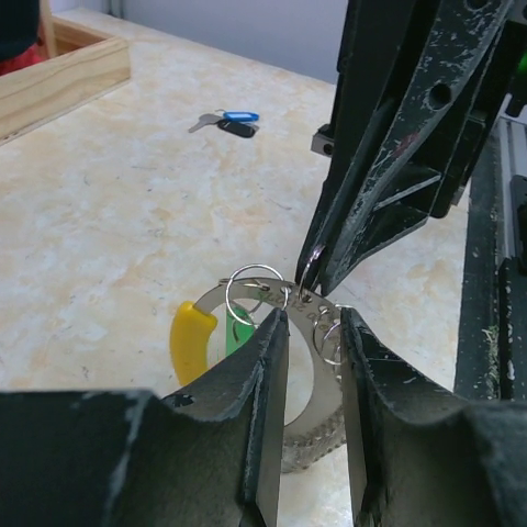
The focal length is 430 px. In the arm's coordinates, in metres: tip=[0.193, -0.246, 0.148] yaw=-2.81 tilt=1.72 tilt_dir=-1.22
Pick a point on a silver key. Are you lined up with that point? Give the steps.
Silver key: pixel (208, 120)
Going straight down, the gripper lands at: (311, 335)
Gap right in the image: about -0.117 m
Gap up in the image: about 0.410 m
Image right, in the arm's axes = (cos(yaw), sin(yaw)) = (cos(-2.81), sin(-2.81)) = (-0.946, -0.326)
Image up, in the arm's axes = (-sin(yaw), cos(yaw)) = (0.326, -0.946)
Move = gap right * image right + gap up * image up = -0.117 * (-0.946, -0.326) + 0.410 * (0.326, -0.946) = (0.244, -0.350) m
Target = tip + move = (0.193, -0.246) + (0.244, -0.350) = (0.437, -0.596) m
Length of the move = sqrt(0.244^2 + (-0.350)^2) = 0.427 m
Lined up (within 0.02 m)? 0.427 >= 0.02, so no
